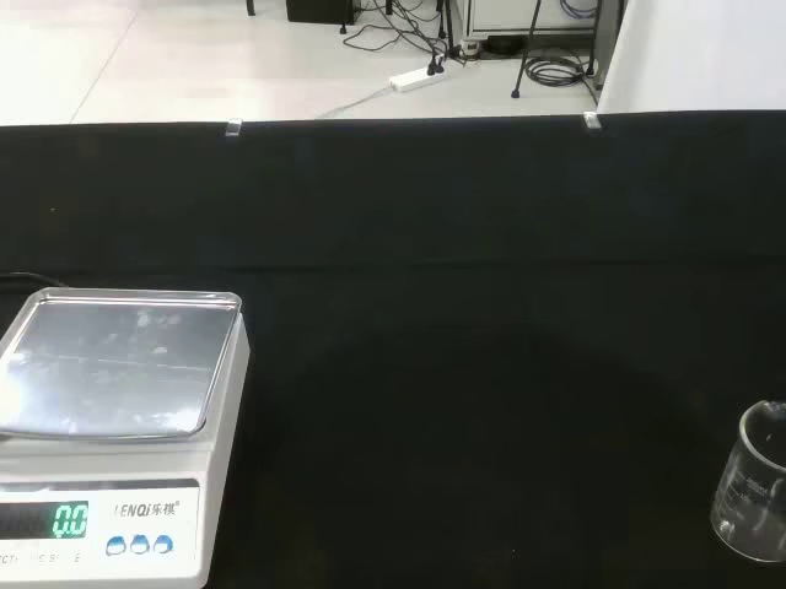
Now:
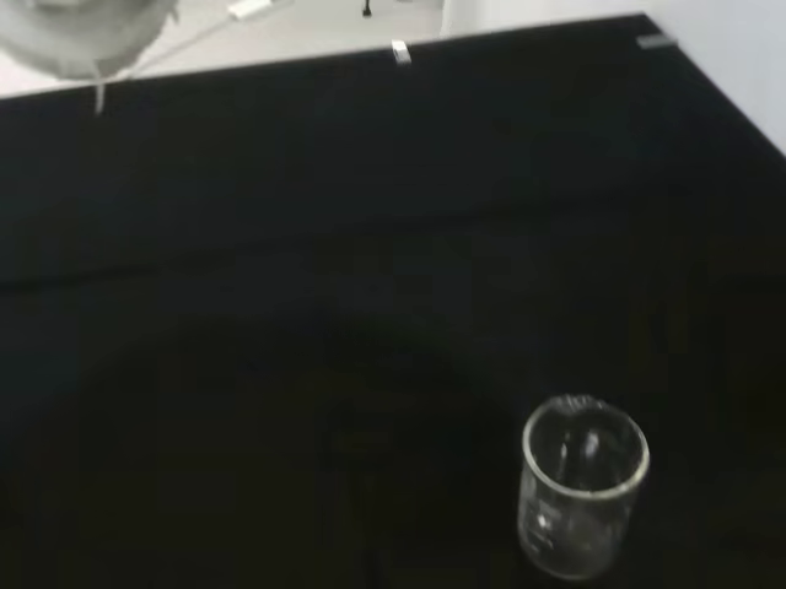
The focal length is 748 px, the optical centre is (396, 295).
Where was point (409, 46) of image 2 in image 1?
[600, 116]
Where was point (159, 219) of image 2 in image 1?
[388, 231]
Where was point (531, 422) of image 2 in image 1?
[746, 414]
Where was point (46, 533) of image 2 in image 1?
[312, 454]
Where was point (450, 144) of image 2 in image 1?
[639, 200]
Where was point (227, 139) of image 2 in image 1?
[443, 175]
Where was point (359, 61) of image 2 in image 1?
[555, 125]
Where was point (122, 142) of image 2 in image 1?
[355, 169]
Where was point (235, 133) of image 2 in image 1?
[448, 171]
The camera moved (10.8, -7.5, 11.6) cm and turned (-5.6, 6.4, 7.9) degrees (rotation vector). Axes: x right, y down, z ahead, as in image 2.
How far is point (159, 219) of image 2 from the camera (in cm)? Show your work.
Match in image 1: (388, 231)
Lens distortion: small
Corrected for the turn = (388, 231) rotated by (5.6, -6.4, -7.9) degrees = (289, 163)
Disparity in x = 289 - 159 = 130 px
Pixels from centre = 289 - 396 = -107 px
Depth = (focal length · move right - pixels from centre · move ahead) / disparity = (748 · 10.8 - (-107) · 11.6) / 130 = (8078.4 - (-1241.2)) / 130 = 9319.6 / 130 = 71.7 cm
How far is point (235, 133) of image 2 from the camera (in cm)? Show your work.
Match in image 1: (448, 171)
Lens distortion: small
Corrected for the turn = (448, 171) rotated by (5.6, -6.4, -7.9) degrees = (342, 94)
Disparity in x = 342 - 235 = 107 px
Pixels from centre = 342 - 396 = -54 px
Depth = (focal length · move right - pixels from centre · move ahead) / disparity = (748 · 10.8 - (-54) · 11.6) / 107 = (8078.4 - (-626.4)) / 107 = 8704.8 / 107 = 81.4 cm
